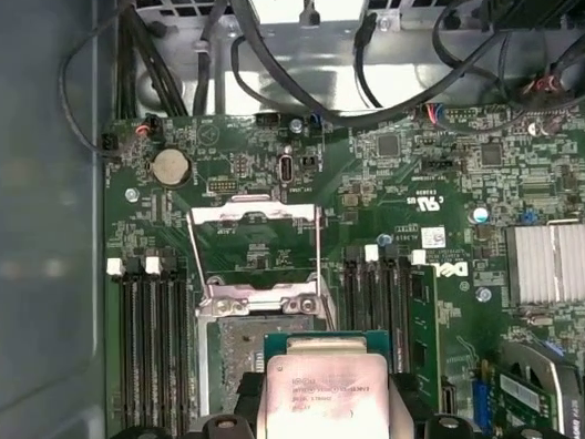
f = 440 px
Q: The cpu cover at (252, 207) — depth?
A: 25 cm
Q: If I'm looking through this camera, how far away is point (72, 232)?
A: 22 cm
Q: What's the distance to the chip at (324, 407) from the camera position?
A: 15 cm
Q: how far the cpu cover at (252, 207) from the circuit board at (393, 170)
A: 8 cm
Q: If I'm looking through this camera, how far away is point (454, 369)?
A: 24 cm
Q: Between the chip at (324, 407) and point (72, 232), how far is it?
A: 15 cm
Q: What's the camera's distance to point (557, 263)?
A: 23 cm
